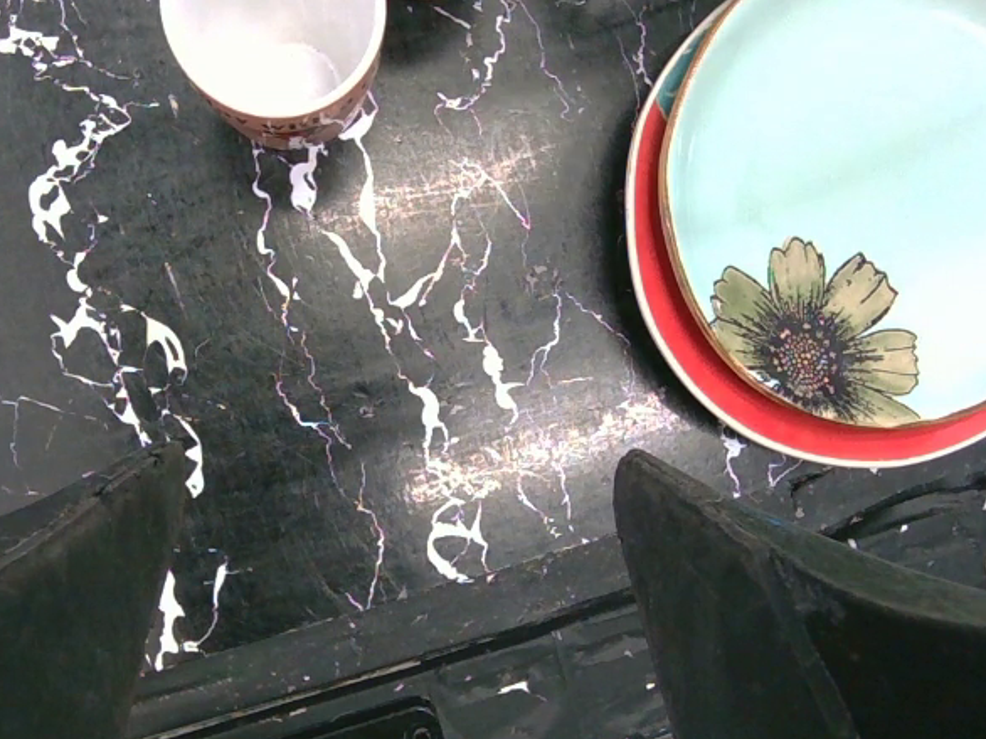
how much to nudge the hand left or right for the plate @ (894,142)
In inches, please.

Maybe 8.3 inches to the right.

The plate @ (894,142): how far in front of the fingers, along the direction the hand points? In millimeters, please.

The plate @ (894,142) is 191 millimeters ahead.

